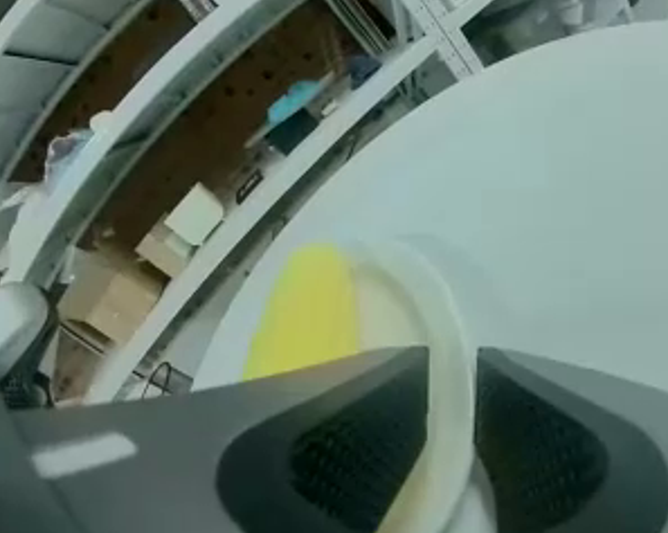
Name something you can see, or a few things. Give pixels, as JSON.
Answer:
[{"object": "corn", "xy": [304, 311]}]

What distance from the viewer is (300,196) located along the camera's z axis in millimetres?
1595

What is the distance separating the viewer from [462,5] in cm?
79.0

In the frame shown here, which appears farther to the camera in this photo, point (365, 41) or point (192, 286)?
point (365, 41)

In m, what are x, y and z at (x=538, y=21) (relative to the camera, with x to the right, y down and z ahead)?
(0.677, -0.857, 0.834)

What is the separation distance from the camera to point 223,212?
3.447 ft

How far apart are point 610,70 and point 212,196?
106.0cm

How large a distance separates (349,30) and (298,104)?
0.717m

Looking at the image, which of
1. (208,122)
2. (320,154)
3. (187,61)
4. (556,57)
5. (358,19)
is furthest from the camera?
(208,122)

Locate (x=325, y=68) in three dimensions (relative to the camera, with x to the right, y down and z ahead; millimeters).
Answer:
(-83, -856, 1368)

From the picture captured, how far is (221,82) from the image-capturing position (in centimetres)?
132.8

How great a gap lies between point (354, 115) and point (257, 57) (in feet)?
2.369

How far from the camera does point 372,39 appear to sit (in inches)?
49.57

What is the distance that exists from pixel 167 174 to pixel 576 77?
5.221 ft

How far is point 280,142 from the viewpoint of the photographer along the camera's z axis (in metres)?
0.971

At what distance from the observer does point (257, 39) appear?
49.88 inches

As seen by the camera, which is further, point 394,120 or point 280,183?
point 394,120

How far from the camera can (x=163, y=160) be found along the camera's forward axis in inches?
56.20
